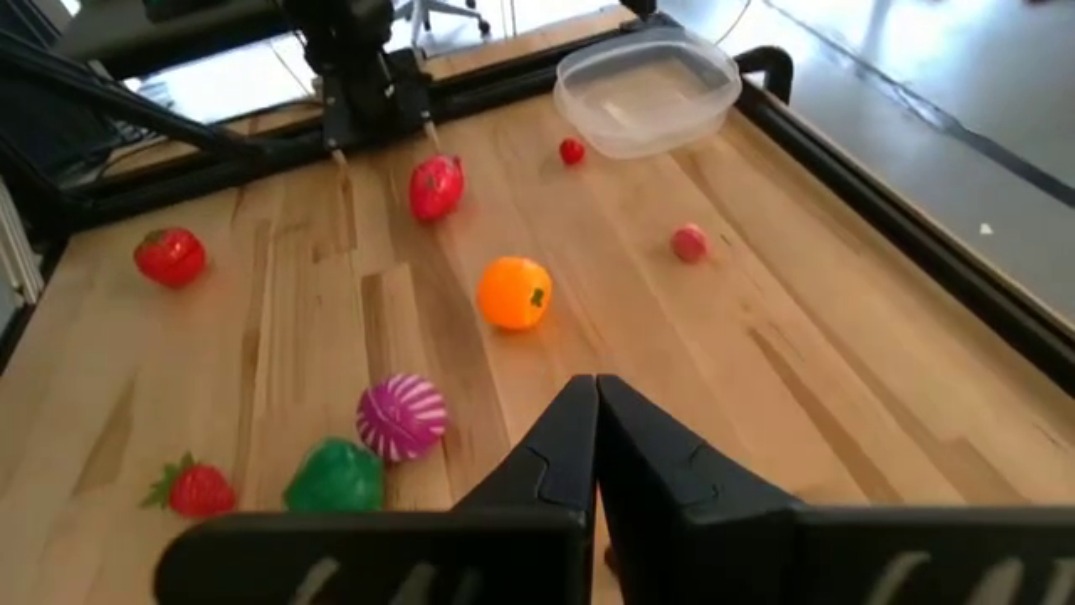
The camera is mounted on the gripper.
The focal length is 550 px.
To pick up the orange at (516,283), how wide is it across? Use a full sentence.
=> The width of the orange at (516,283) is 5.4 centimetres.
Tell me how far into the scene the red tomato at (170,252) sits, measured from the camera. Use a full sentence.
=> Looking through the camera, the red tomato at (170,252) is about 48.3 centimetres away.
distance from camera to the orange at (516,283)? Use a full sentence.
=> The camera is separated from the orange at (516,283) by 38.9 centimetres.
